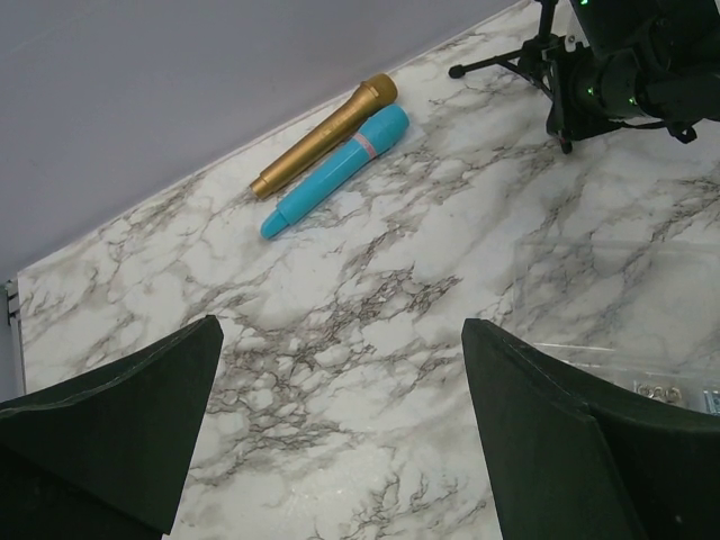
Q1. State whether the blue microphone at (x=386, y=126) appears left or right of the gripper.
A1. Right.

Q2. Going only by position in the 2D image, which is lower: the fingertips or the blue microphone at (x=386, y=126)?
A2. The fingertips.

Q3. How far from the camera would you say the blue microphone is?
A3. 54.8 centimeters.

